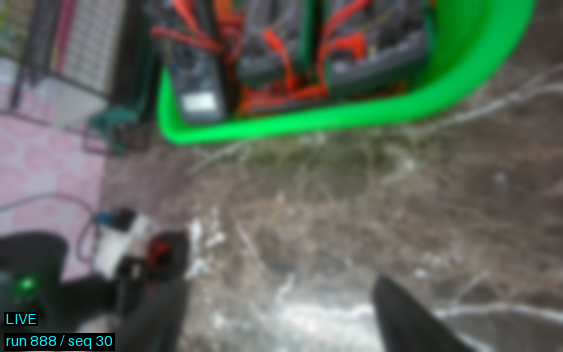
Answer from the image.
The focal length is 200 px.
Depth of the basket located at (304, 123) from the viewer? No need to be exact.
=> 0.17 metres.
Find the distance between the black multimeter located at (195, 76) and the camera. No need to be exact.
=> 0.21 metres.
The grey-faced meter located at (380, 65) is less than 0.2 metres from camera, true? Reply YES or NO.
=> YES.
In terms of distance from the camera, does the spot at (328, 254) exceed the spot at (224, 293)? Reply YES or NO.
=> NO.
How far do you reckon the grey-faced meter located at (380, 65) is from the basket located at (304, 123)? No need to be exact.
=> 0.07 metres.
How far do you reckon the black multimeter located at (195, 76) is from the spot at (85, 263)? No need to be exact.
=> 0.74 metres.
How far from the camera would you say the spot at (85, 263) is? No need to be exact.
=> 0.61 metres.
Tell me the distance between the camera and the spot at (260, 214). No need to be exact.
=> 0.30 metres.
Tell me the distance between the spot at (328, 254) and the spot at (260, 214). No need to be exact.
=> 0.11 metres.
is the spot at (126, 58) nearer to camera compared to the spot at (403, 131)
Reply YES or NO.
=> NO.
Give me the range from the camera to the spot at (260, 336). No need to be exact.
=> 0.27 metres.
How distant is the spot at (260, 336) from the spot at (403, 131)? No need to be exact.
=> 0.30 metres.
